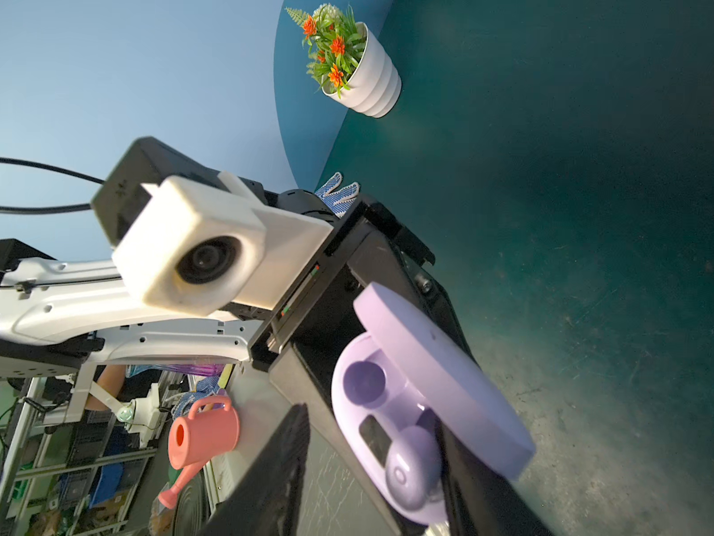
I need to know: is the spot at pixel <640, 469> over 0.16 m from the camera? yep
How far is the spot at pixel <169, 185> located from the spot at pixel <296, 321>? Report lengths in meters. 0.077 m
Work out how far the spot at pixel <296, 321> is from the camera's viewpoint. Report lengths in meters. 0.149 m
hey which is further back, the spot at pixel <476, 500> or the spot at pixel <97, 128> the spot at pixel <97, 128>
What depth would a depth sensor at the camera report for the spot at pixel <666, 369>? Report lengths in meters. 0.249 m
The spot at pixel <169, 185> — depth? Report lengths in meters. 0.097 m
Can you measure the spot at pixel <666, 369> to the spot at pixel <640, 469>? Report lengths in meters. 0.082 m
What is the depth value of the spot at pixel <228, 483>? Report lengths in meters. 0.762 m
